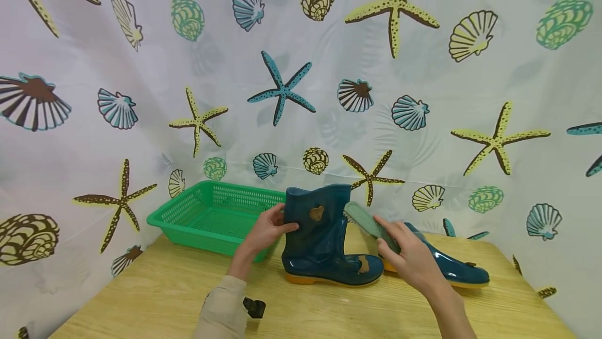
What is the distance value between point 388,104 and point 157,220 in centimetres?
69.6

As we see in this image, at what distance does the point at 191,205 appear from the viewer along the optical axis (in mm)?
751

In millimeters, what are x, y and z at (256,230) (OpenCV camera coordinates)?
(-87, 137, 476)

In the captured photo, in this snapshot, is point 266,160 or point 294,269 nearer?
point 294,269

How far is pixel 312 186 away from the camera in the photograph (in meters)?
0.780

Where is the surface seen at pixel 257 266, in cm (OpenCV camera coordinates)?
(-10.8, 28.0, 61.0)

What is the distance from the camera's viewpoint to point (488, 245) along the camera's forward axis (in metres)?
0.725

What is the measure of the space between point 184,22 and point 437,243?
100.0 centimetres

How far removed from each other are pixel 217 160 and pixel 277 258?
0.403m

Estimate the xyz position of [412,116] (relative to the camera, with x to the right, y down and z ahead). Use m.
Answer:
(0.296, -0.152, 0.617)

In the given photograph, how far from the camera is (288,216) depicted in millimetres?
505

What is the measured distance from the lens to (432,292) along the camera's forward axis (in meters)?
0.354

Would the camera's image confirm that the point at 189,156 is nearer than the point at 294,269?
No

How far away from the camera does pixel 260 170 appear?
80.4cm

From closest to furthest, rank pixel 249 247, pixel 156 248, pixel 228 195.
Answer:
1. pixel 249 247
2. pixel 156 248
3. pixel 228 195

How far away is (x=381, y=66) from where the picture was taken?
1.906 feet

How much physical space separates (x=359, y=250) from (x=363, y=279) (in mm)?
155

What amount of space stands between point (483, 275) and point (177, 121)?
2.853 ft

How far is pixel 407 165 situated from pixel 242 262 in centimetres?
52.9

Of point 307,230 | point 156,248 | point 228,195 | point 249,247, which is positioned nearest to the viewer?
point 249,247

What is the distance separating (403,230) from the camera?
1.344 ft

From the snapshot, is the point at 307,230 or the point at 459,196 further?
the point at 459,196

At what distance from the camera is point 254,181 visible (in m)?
0.826
